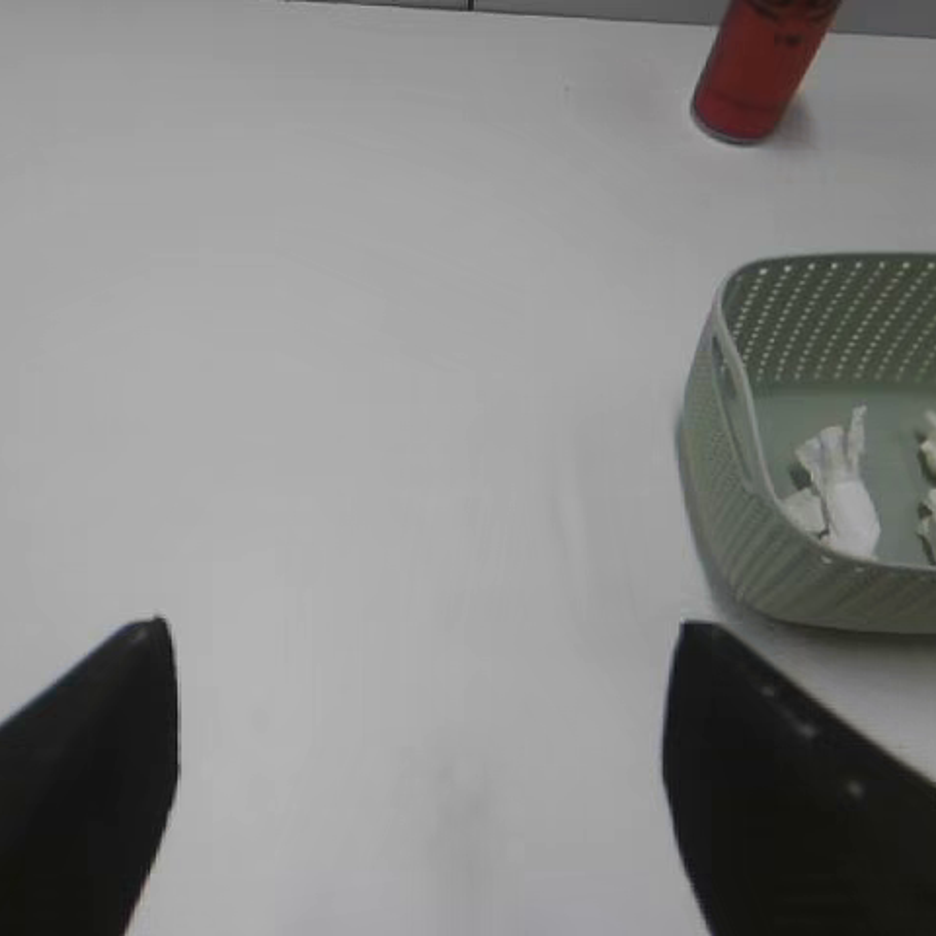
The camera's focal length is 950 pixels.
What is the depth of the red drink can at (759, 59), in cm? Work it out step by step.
Real size ≈ 5.0 cm
Opposite edges: (718, 39), (800, 80)
Size in pixels = √((800 − 718)² + (80 − 39)²) = 92 px
Depth = focal length × real size ÷ size in pixels = 950 × 5.0 ÷ 92 = 51.6 cm
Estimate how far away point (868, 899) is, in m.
0.071
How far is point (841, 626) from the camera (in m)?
0.392
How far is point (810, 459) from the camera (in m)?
0.436
